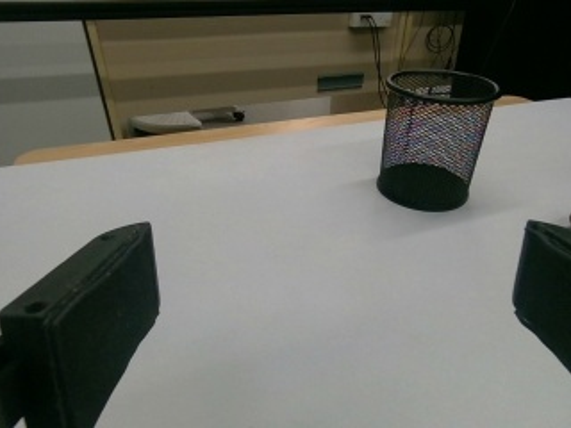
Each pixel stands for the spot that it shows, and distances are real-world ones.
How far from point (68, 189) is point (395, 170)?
11.61 inches

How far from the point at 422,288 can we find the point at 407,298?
15 mm

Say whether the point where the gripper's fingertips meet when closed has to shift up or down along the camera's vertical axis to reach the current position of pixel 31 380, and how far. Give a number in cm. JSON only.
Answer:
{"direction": "down", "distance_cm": 1.8}

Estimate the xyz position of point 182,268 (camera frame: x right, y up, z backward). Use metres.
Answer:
(-0.070, -0.037, -0.268)

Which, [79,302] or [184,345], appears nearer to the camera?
[79,302]

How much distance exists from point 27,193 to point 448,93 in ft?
1.274

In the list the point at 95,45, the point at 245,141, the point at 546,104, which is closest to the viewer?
the point at 245,141

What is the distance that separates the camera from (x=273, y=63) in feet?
4.820

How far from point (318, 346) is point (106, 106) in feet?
4.473

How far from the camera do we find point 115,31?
123.9 cm

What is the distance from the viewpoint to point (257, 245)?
0.951 feet

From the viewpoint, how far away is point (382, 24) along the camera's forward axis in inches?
59.07

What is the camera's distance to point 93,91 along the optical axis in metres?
1.285

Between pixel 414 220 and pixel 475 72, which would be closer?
pixel 414 220

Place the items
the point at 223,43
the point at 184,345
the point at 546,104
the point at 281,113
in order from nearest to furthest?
the point at 184,345
the point at 546,104
the point at 223,43
the point at 281,113

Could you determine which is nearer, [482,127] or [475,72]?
[482,127]

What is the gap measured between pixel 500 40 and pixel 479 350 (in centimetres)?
142.5

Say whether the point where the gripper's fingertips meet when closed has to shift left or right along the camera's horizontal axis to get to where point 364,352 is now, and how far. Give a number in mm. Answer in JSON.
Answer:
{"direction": "right", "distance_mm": 31}

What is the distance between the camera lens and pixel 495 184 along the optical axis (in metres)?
0.373

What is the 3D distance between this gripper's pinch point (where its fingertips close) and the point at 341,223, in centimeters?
20.4

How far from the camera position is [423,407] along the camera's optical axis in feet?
0.600

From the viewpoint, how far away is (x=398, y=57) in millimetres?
1614

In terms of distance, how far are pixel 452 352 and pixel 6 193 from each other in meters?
0.383

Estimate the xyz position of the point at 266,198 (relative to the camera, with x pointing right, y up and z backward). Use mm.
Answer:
(-17, 13, -346)

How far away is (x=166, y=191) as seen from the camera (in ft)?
1.166

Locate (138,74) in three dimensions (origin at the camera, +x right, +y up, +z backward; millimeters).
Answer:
(-506, 481, -1336)

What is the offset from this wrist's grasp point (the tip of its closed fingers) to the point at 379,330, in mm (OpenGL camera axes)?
(42, -60, -108)
